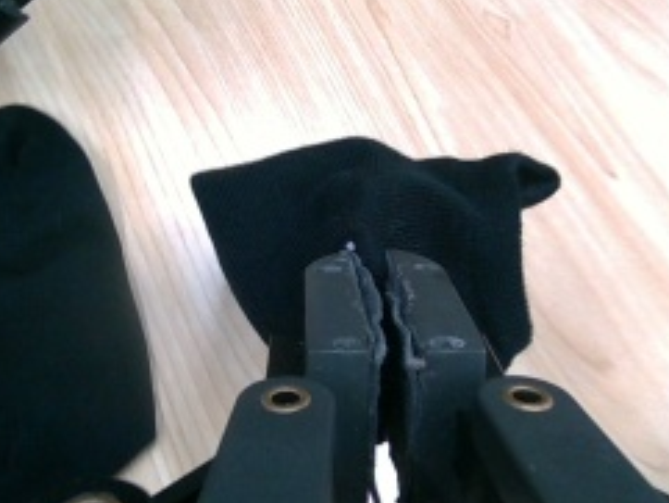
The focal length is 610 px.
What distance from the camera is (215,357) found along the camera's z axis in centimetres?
22.4

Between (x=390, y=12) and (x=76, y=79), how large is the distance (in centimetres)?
15.8

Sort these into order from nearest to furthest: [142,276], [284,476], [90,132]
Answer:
1. [284,476]
2. [142,276]
3. [90,132]

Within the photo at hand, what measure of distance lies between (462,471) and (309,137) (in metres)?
0.215

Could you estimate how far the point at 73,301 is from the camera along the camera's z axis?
8.73 inches

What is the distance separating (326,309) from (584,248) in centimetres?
21.0

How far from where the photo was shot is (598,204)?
27.6 cm

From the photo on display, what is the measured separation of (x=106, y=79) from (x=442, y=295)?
0.784ft

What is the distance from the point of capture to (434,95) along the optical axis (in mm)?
294

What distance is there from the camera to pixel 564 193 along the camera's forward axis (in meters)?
0.277

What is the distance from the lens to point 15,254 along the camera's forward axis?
22.9 cm

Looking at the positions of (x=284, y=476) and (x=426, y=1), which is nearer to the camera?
(x=284, y=476)

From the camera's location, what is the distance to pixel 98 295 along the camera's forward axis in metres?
0.224

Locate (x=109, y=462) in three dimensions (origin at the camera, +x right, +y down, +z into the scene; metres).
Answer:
(-0.076, 0.072, 0.200)

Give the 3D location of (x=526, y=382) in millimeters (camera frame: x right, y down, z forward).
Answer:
(23, 16, 74)

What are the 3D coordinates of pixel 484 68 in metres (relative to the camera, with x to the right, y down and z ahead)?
(0.075, -0.091, 0.306)

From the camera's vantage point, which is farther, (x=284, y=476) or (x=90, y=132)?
(x=90, y=132)

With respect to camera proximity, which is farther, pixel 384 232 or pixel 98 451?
pixel 98 451

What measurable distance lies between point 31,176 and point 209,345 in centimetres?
10.3

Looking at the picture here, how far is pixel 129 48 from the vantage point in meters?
0.285

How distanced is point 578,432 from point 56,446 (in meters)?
0.187

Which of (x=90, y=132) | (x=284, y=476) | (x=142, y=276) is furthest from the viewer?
(x=90, y=132)

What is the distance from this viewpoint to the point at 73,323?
0.714 feet
